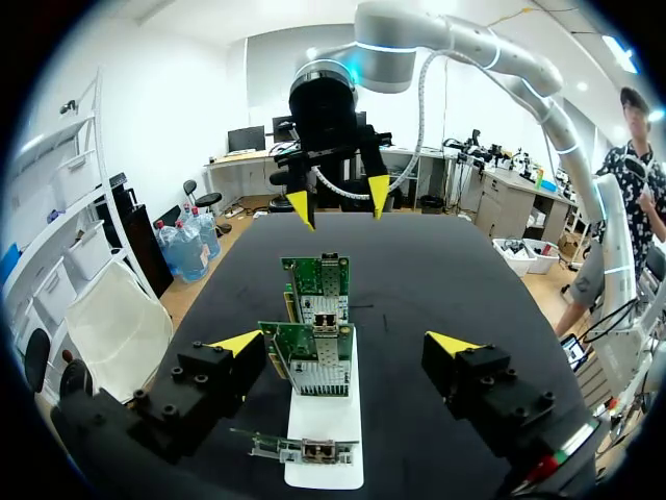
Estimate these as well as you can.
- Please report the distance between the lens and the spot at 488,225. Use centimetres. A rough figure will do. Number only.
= 170
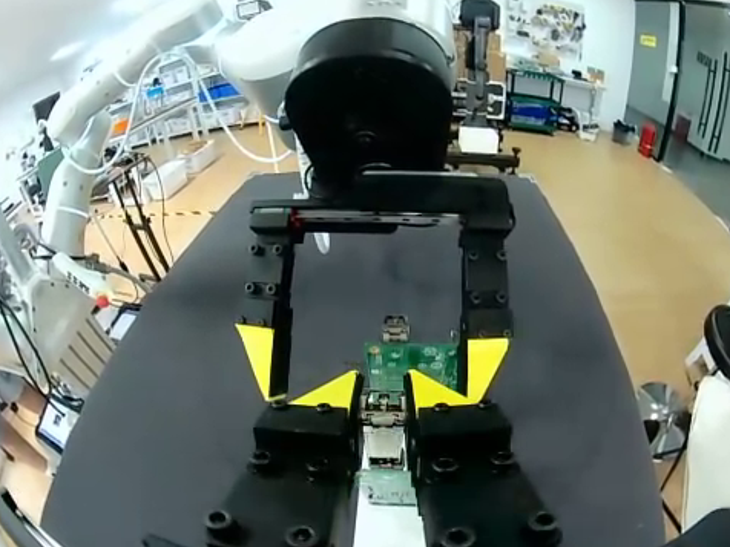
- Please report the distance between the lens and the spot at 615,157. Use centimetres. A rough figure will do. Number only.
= 260
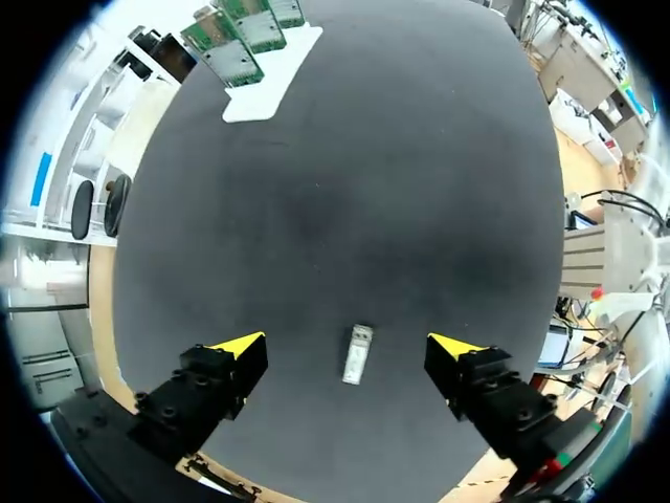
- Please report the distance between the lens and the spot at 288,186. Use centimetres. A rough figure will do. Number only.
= 21
